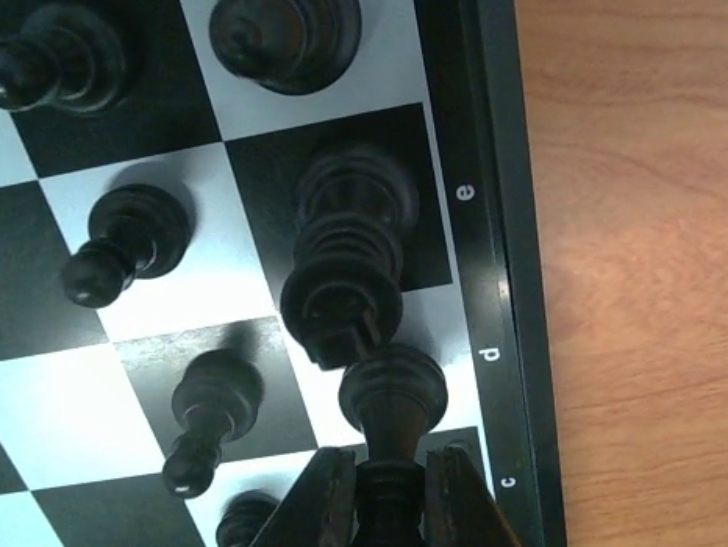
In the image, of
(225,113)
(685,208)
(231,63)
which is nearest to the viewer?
(231,63)

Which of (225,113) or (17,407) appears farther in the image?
(17,407)

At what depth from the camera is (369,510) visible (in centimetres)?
8.3

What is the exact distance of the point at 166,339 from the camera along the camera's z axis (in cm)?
11.3

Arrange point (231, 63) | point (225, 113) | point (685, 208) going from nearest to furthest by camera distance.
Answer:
point (231, 63) < point (225, 113) < point (685, 208)

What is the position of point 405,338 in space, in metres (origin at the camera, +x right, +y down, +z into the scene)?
(0.008, 0.012, 0.111)

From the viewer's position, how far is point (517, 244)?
0.102 metres

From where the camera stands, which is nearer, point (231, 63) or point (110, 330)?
point (231, 63)

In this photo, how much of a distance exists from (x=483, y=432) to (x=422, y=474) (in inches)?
1.42

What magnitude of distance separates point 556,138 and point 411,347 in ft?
0.153

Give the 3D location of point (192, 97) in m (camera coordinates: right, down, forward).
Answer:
(-0.026, -0.027, 0.094)

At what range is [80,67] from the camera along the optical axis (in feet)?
0.270

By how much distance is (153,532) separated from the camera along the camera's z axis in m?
0.135

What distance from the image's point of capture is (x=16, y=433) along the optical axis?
12.4 centimetres

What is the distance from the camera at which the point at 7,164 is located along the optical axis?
100mm

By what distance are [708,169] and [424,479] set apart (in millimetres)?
79

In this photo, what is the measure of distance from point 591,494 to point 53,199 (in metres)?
0.134

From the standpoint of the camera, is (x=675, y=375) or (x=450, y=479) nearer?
(x=450, y=479)

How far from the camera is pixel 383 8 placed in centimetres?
8.7

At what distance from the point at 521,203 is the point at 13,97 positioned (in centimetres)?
7.3

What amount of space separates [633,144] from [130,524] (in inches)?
5.10

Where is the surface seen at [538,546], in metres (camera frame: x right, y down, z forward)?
(0.038, 0.060, 0.133)

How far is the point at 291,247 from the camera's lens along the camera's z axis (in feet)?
0.341
